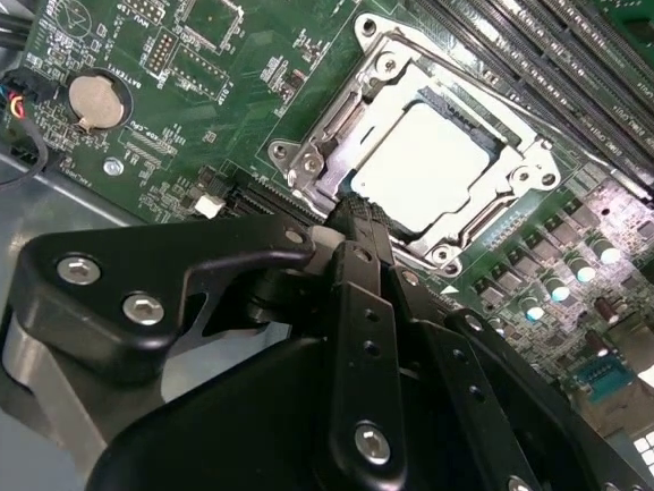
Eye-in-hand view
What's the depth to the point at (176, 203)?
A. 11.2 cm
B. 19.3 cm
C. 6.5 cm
B
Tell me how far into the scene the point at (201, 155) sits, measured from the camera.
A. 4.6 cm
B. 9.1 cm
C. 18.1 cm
C
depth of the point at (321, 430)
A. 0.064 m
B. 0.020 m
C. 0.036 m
A
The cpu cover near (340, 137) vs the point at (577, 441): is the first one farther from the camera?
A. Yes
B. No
A
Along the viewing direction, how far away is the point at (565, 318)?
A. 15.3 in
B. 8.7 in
B
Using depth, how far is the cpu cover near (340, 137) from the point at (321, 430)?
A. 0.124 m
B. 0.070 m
A
